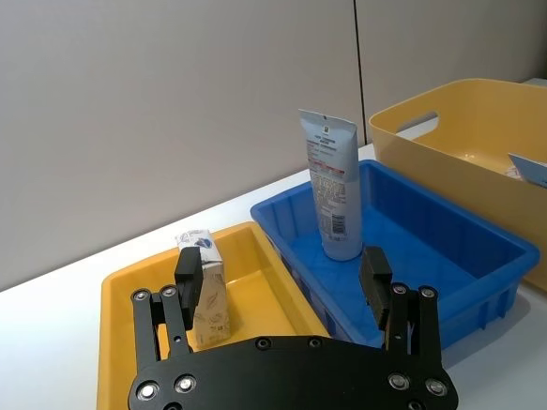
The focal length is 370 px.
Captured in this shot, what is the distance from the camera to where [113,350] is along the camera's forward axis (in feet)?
1.013

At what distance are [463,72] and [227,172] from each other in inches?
17.68

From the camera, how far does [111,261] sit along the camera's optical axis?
1.664 feet

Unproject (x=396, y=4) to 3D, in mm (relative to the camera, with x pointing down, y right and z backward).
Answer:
(-291, 178, -540)

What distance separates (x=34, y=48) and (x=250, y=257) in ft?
1.046

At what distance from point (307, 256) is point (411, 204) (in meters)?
0.132

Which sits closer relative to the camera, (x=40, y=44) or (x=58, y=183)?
(x=40, y=44)

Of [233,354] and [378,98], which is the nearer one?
[233,354]

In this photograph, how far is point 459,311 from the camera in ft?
0.881

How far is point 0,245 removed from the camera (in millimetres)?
450

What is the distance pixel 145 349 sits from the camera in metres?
0.129

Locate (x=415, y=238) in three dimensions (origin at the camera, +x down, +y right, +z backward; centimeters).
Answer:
(3.8, 16.1, -42.0)

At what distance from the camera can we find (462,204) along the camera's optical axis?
364 mm

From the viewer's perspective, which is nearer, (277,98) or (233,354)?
(233,354)

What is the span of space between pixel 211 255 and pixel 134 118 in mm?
252

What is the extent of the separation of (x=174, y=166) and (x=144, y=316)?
391 mm

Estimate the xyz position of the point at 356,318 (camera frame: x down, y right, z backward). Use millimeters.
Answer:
(110, 80, -355)

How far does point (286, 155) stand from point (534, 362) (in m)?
0.399

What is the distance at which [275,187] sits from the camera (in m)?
0.587

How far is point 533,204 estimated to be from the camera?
295 mm

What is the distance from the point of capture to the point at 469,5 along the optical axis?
591 millimetres

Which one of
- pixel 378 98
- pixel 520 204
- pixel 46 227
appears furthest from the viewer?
pixel 378 98

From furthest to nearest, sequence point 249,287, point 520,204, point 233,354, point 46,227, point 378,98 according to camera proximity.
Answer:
1. point 378,98
2. point 46,227
3. point 249,287
4. point 520,204
5. point 233,354
